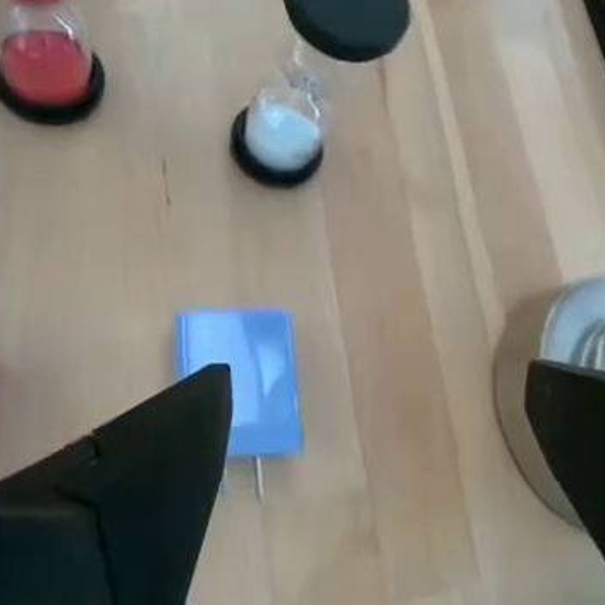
[request] If I exchange the positions of the blue block at (239, 337) and the red-sand hourglass at (45, 71), which way does the red-sand hourglass at (45, 71) travel in this photo, right or left?
[reply] right
[request] The arm nudges the blue block at (239, 337) directly toward the red-sand hourglass at (45, 71). In which image direction does the blue block at (239, 337) move, left or right?
[reply] left
